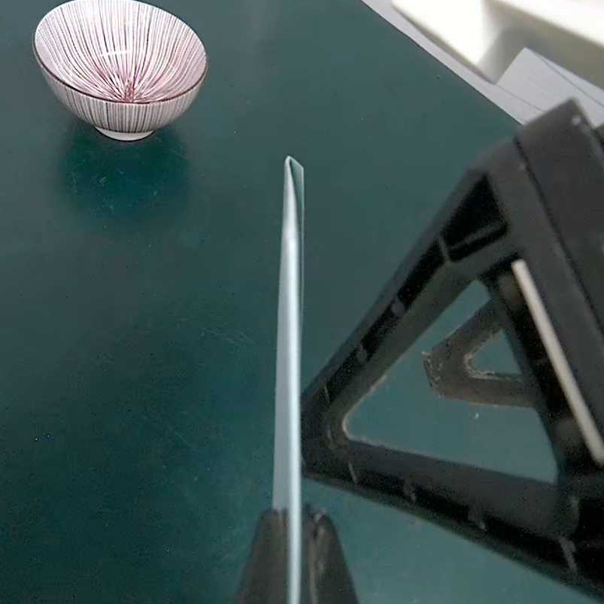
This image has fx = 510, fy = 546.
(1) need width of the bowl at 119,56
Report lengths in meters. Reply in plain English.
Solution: A grasp on the bowl at 119,56 requires a jaw opening of about 0.112 meters.
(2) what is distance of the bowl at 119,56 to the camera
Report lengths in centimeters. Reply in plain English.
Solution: The range from the camera to the bowl at 119,56 is 38.2 centimeters.
